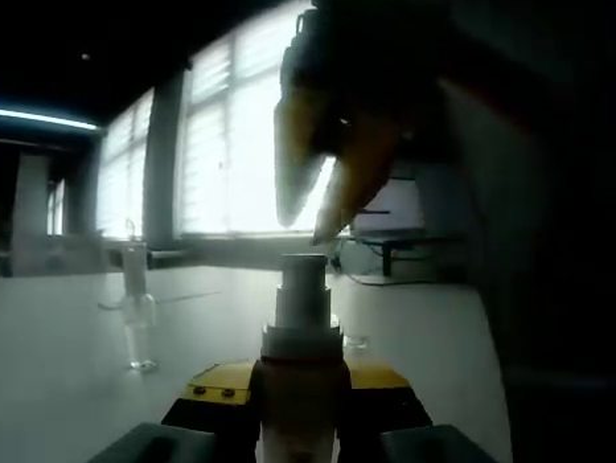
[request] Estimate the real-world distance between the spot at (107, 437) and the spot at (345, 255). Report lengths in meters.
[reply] 0.906 meters
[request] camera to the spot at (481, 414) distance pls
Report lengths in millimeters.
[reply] 130 millimeters
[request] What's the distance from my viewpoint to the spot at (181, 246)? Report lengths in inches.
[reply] 79.5 inches
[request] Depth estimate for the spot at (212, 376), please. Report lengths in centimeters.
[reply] 8.2 centimeters
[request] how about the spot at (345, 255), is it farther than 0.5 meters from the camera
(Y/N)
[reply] Y
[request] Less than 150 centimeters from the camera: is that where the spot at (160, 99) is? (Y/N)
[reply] N
